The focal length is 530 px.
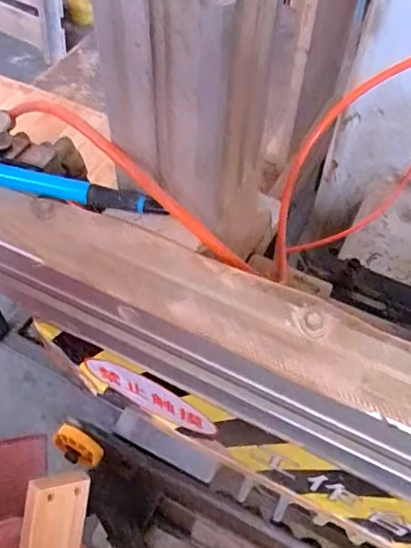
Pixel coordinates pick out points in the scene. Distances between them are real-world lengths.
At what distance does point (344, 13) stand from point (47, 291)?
0.883 m

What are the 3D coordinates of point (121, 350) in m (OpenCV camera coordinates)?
(-0.052, 0.048, 0.326)

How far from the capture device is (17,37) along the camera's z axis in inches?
84.82

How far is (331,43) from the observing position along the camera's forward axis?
3.334 feet

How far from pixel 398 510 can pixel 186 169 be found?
22.7 cm

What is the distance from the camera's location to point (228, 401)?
309mm

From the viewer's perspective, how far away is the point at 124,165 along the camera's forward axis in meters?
0.269

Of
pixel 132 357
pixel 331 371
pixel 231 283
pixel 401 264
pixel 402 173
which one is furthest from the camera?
pixel 402 173

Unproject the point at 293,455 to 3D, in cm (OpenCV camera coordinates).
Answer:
(5.3, 11.1, 32.3)

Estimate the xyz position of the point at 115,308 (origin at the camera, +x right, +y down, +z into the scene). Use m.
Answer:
(-0.049, 0.019, 0.286)

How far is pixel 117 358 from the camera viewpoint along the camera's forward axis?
1.121 ft

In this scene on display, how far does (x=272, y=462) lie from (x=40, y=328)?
3.824 ft

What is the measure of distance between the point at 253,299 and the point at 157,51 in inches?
4.83

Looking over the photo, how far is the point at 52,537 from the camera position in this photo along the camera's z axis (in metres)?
0.346

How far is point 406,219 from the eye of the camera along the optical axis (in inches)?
30.61

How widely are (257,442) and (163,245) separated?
5.63 inches

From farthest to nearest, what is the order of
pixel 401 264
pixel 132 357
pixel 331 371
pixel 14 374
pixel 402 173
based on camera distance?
1. pixel 14 374
2. pixel 402 173
3. pixel 401 264
4. pixel 132 357
5. pixel 331 371

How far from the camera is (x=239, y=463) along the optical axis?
0.369m

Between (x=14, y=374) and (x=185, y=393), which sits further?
(x=14, y=374)

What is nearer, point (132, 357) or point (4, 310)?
point (132, 357)

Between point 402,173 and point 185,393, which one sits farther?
point 402,173

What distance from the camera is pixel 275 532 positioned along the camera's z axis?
1.414 feet

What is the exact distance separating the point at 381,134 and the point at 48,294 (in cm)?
64.2
